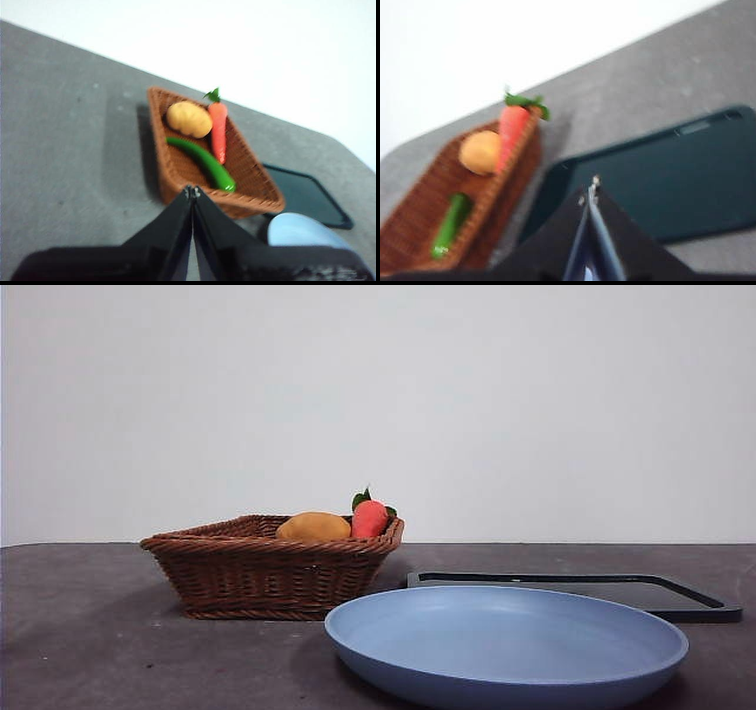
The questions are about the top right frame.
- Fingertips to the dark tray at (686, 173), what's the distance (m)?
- 0.276 m
